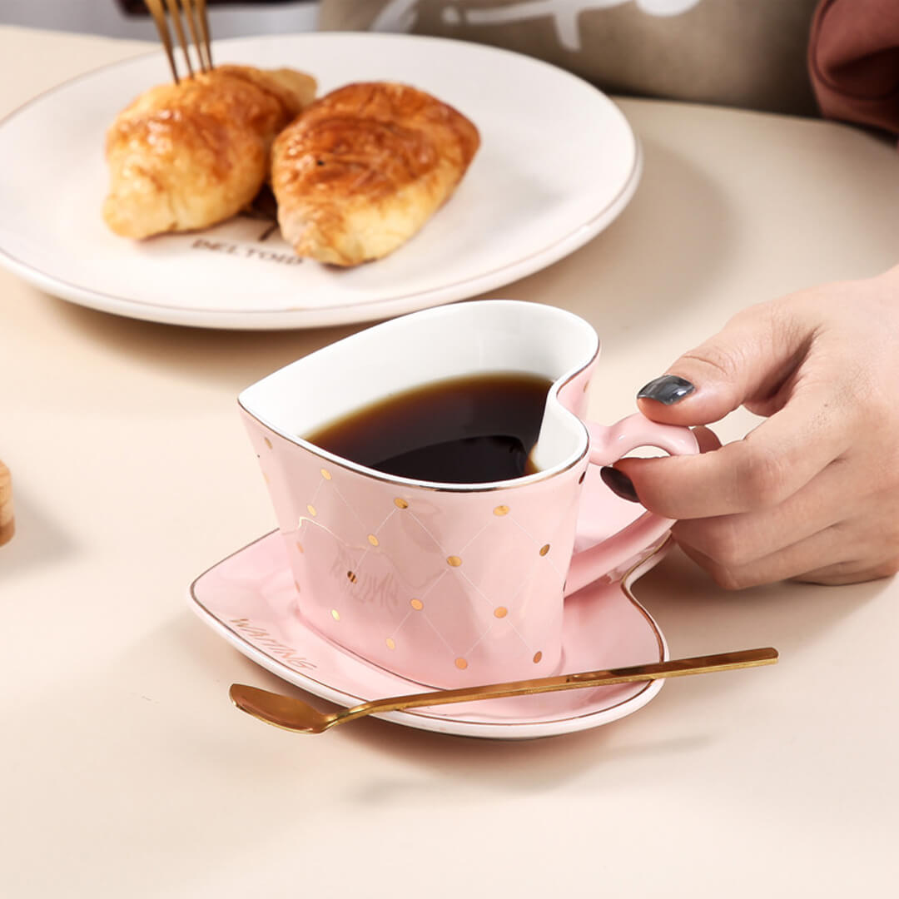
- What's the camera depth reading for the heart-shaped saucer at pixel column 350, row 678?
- 16.0 inches
